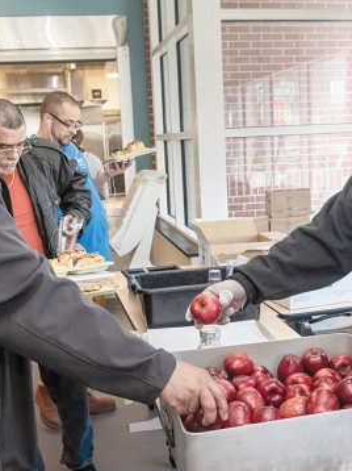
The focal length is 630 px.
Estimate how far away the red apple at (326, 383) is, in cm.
133.8
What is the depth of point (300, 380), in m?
1.395
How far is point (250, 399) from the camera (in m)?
1.291
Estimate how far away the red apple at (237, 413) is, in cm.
124.6
